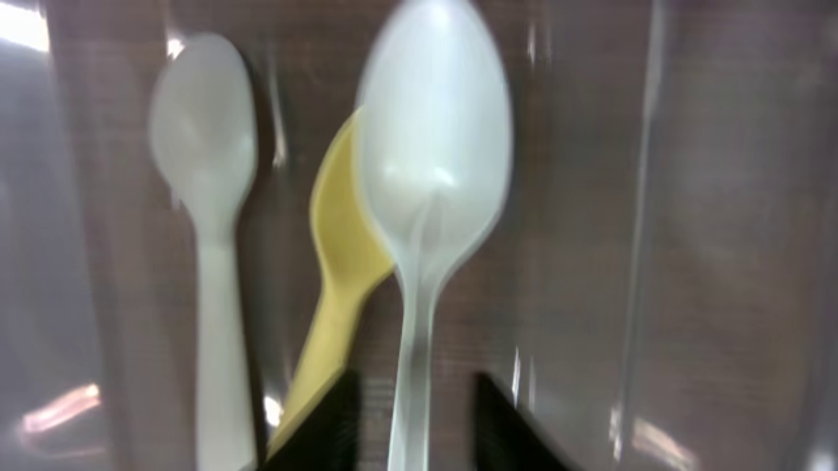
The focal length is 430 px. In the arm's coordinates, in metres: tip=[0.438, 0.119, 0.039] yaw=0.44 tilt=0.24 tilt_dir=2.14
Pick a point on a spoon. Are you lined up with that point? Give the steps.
Spoon: pixel (202, 130)
Where the gripper would land: (419, 313)
Gap right in the picture ≈ -0.066 m
Gap up in the picture ≈ 0.059 m
Picture right, in the arm's axes = (cos(yaw), sin(yaw)) = (cos(0.44), sin(0.44)) = (0.905, 0.426)
Picture up, in the arm's axes = (-sin(yaw), cos(yaw)) = (-0.426, 0.905)
Move = gap right · picture right + gap up · picture up = -0.066 · (0.905, 0.426) + 0.059 · (-0.426, 0.905) = (-0.085, 0.025) m
Goal = tip + move = (0.438, 0.119) + (-0.085, 0.025) = (0.353, 0.144) m
Distance to move = √((-0.085)² + 0.025²) = 0.089 m
Lined up (within 0.02 m)? 0.089 ≥ 0.02, so no
